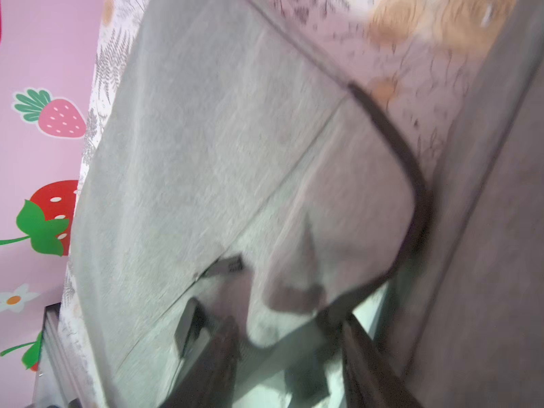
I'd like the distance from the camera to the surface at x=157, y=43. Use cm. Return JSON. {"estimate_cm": 19.5}
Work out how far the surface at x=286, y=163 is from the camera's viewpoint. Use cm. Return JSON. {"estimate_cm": 12.0}
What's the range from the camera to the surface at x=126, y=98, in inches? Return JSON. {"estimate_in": 9.5}
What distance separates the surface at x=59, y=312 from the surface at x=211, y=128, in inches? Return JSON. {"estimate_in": 24.4}
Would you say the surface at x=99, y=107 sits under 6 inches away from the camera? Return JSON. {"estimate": false}
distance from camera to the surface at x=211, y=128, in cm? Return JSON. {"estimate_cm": 15.5}
